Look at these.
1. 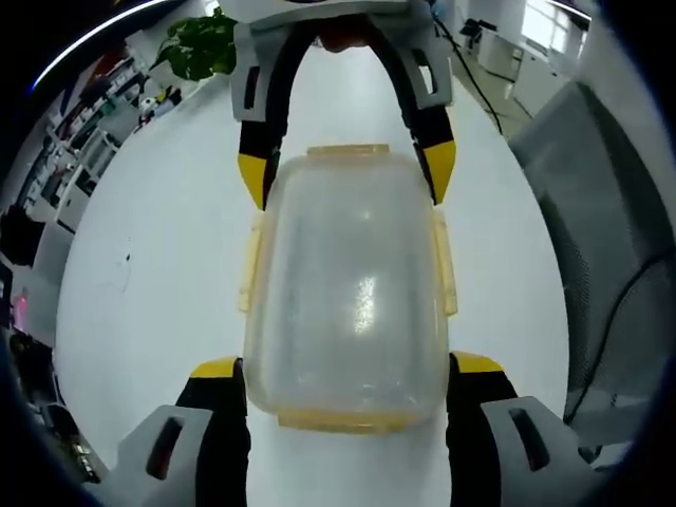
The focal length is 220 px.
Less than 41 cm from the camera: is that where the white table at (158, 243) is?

Yes

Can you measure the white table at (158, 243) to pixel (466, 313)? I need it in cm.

37.6 cm

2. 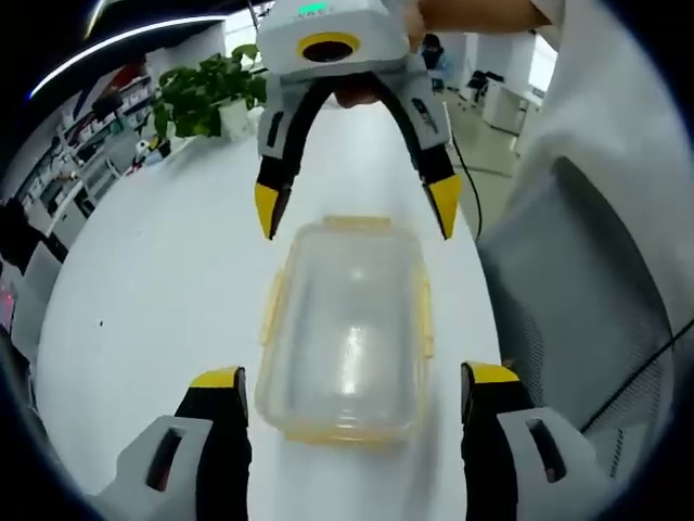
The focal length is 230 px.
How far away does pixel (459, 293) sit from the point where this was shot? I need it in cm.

23.9 cm

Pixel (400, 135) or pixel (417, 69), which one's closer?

Pixel (417, 69)

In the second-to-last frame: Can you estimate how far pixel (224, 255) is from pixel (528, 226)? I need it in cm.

34.3 cm

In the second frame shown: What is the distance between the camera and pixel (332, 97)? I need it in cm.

59.6 cm

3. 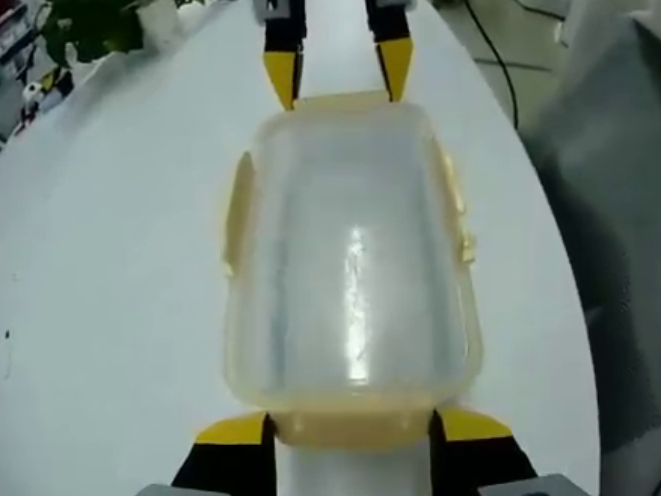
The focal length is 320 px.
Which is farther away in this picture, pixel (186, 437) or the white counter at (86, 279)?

The white counter at (86, 279)

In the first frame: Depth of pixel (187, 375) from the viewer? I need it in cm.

16.5 cm

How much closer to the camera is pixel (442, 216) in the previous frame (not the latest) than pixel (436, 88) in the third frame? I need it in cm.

15.1 cm

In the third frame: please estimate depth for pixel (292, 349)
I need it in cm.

18.0 cm

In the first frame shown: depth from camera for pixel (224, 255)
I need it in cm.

21.3 cm

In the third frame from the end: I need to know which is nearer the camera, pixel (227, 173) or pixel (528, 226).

Pixel (528, 226)

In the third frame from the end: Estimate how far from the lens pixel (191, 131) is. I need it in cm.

34.5 cm

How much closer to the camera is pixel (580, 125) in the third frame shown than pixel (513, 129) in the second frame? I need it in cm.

227.8 cm

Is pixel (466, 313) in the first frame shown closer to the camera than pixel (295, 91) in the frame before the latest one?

No

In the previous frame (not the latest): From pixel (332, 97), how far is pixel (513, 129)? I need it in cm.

354.0 cm

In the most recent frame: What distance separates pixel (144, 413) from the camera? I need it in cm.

18.3 cm

